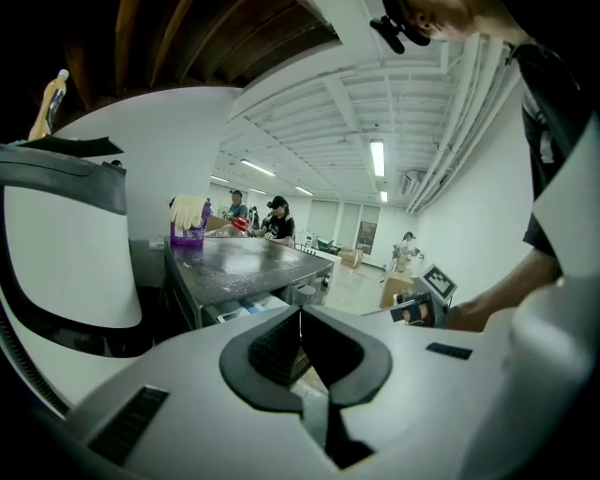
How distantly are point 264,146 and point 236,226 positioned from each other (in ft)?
9.27

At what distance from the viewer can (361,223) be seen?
4.42 meters

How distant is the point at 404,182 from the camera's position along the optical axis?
274.5 cm

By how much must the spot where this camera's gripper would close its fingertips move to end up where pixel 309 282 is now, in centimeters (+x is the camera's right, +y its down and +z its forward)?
(2.8, 9.0, 33.3)

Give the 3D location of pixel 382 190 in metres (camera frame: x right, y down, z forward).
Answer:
(2.483, -1.415, 3.750)

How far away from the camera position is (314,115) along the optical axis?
171.0 cm

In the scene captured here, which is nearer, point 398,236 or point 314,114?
point 314,114

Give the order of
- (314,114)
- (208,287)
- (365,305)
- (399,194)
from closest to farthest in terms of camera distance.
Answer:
(208,287), (314,114), (365,305), (399,194)

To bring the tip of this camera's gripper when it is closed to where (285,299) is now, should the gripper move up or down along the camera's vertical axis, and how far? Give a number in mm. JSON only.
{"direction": "down", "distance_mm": 105}

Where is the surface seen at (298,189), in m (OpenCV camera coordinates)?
(-0.002, -1.626, 4.603)

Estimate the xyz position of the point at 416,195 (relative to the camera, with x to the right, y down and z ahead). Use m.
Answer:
(2.929, -1.062, 2.839)

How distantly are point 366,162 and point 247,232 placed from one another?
2.62 meters

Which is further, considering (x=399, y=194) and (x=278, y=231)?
(x=399, y=194)

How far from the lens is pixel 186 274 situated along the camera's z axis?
0.26m

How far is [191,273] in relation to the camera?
273mm

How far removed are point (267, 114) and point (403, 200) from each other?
4.45 metres

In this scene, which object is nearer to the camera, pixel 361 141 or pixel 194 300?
pixel 194 300

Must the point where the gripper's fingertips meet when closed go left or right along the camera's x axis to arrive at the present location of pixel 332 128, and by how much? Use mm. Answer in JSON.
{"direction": "right", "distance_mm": 541}

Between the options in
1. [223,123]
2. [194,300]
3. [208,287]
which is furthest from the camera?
[223,123]

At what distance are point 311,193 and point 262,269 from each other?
4443 mm

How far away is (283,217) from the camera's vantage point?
178.2 cm

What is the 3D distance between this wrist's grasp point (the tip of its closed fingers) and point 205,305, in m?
0.19

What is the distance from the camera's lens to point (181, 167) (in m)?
1.08

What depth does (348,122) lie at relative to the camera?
1.47 meters

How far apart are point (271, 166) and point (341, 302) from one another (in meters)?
4.03

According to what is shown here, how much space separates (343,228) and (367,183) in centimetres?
160.6

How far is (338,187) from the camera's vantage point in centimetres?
478.2
